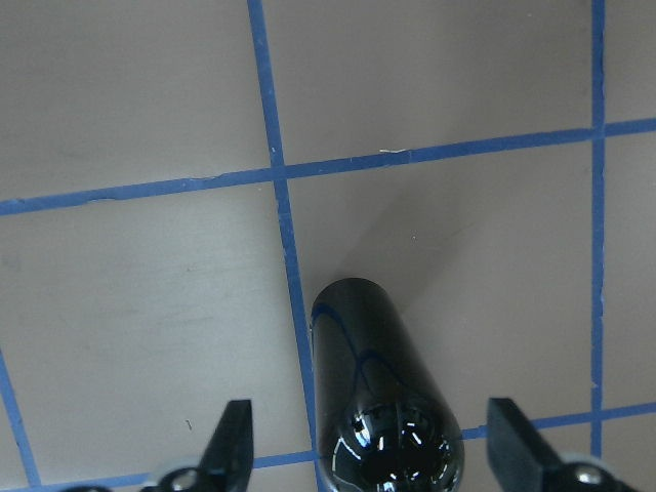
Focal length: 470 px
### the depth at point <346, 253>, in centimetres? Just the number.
36.6

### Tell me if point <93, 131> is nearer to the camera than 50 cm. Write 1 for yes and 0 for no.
1

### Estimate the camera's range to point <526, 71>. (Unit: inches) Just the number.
13.5

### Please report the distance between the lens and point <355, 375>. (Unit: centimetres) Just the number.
24.1

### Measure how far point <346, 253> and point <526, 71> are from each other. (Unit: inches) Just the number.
7.3

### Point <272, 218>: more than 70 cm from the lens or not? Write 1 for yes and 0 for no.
0

